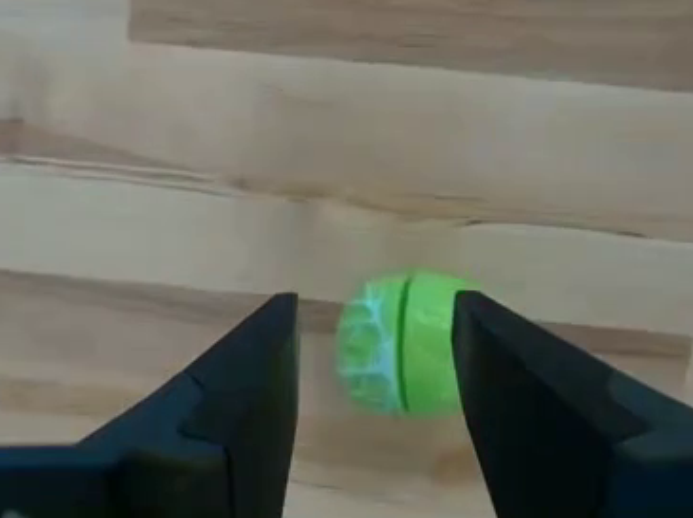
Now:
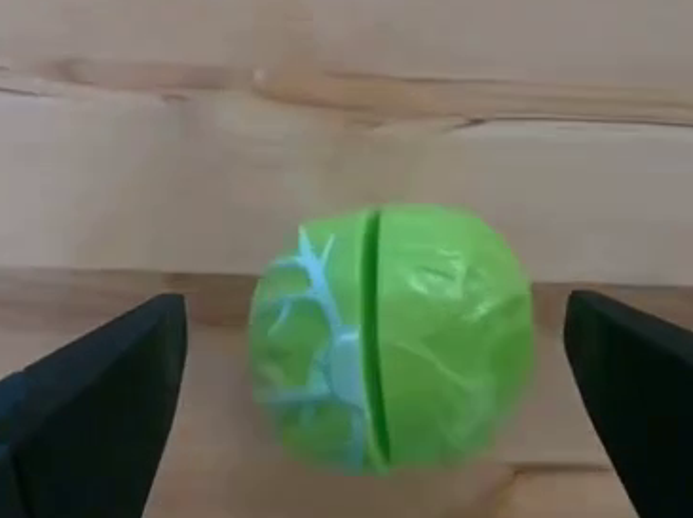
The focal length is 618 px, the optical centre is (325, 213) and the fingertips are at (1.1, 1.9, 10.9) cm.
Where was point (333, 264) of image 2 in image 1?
[383, 305]
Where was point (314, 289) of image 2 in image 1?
[372, 318]
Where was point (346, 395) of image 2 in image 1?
[385, 373]
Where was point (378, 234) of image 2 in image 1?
[408, 289]
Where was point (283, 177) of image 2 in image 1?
[360, 249]
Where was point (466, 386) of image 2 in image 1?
[446, 373]
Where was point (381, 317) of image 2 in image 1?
[406, 334]
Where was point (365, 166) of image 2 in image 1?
[408, 245]
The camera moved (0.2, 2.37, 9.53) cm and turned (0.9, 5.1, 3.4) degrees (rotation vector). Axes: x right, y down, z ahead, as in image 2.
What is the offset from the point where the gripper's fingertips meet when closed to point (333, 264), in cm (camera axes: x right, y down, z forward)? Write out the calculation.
Match in image 1: (383, 305)
Lens distortion: small
Corrected for the turn = (383, 305) rotated by (-0.9, -5.1, -3.4) degrees = (334, 313)
Parallax in y = 313 - 264 = 49 px
Pixels from centre = 313 - 213 = 100 px
Depth = (focal length · move down - pixels from centre · move ahead) / parallax = (618 · 2.37 - 100 · 9.53) / 49 = (1464.66 - 953) / 49 = 511.66 / 49 = 10.4 cm
Right of the camera = (x - centre x) · depth / focal length = (333 - 325) · 10.4 / 618 = 0.1 cm
Down from the camera = (y - centre y) · depth / focal length = (264 - 213) · 10.4 / 618 = 0.9 cm
From the fingertips = (right, down, depth) - fingertips = (0.1, 0.9, 10.4) - (1.1, 1.9, 10.9) = (-1.0, -1.0, -0.5) cm
Between the fingers? maybe
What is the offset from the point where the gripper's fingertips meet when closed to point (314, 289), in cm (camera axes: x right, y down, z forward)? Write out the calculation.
Match in image 1: (372, 318)
Lens distortion: small
Corrected for the turn = (372, 318) rotated by (-0.9, -5.1, -3.4) degrees = (323, 326)
Parallax in y = 326 - 289 = 37 px
Pixels from centre = 326 - 213 = 113 px
Depth = (focal length · move down - pixels from centre · move ahead) / parallax = (618 · 2.37 - 113 · 9.53) / 37 = (1464.66 - 1076.89) / 37 = 387.77 / 37 = 10.5 cm
Right of the camera = (x - centre x) · depth / focal length = (314 - 325) · 10.5 / 618 = -0.2 cm
Down from the camera = (y - centre y) · depth / focal length = (289 - 213) · 10.5 / 618 = 1.3 cm
From the fingertips = (right, down, depth) - fingertips = (-0.2, 1.3, 10.5) - (1.1, 1.9, 10.9) = (-1.3, -0.6, -0.4) cm
Between the fingers? yes
